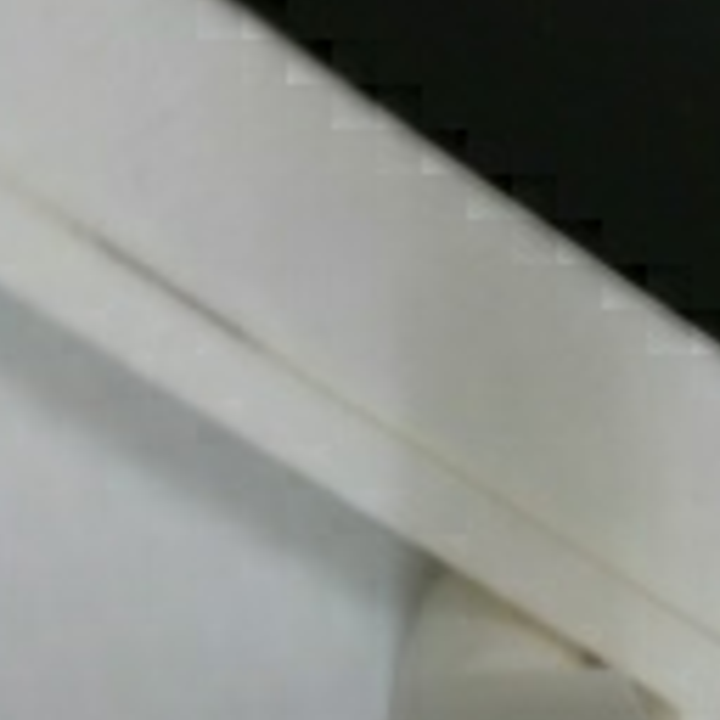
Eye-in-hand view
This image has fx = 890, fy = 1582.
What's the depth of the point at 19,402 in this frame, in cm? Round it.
I'd estimate 14 cm.
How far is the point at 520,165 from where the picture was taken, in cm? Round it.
14 cm from the camera.
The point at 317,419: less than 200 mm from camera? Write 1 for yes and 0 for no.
1
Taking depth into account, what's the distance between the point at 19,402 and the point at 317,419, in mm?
Roughly 55 mm.
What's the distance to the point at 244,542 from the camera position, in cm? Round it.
14 cm from the camera.
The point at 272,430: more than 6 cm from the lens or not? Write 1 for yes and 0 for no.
1
